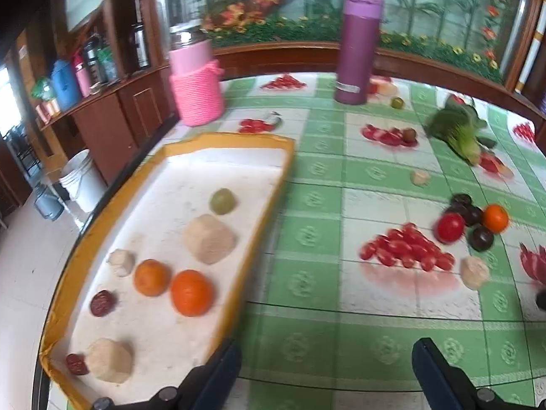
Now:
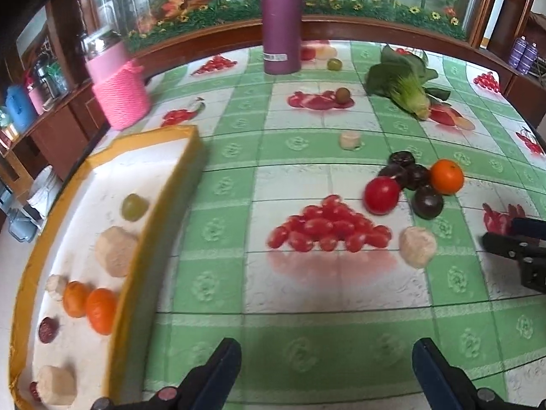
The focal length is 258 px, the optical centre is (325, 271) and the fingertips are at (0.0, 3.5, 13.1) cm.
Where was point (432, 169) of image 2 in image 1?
[486, 212]
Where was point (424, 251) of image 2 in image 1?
[480, 276]
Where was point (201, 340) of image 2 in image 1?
[296, 331]
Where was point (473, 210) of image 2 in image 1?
[512, 248]
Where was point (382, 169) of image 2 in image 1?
[447, 206]
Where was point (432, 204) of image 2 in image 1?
[486, 240]
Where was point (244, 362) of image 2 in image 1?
[337, 353]
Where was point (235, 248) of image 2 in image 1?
[331, 255]
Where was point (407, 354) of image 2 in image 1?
[464, 357]
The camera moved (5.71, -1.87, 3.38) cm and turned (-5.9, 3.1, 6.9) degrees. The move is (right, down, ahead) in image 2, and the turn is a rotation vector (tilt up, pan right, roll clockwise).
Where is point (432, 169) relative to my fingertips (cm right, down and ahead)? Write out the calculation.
Same point in image 1: (486, 212)
Lens distortion: too large to triangulate
Estimated depth ≈ 21.0 cm
Right of the camera ≈ 9.9 cm
Down from the camera ≈ -9.4 cm
Offset = (right, down, depth) - fingertips = (9.9, -9.4, 21.0) - (0.0, 3.5, 13.1) = (9.9, -12.9, 7.9) cm
Between the fingers? no
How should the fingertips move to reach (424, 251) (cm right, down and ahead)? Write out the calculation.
Same point in image 1: (480, 276)
Lens distortion: too large to triangulate
Estimated depth ≈ 17.8 cm
Right of the camera ≈ 7.2 cm
Down from the camera ≈ -1.4 cm
Offset = (right, down, depth) - fingertips = (7.2, -1.4, 17.8) - (0.0, 3.5, 13.1) = (7.2, -4.9, 4.7) cm
Between the fingers? no
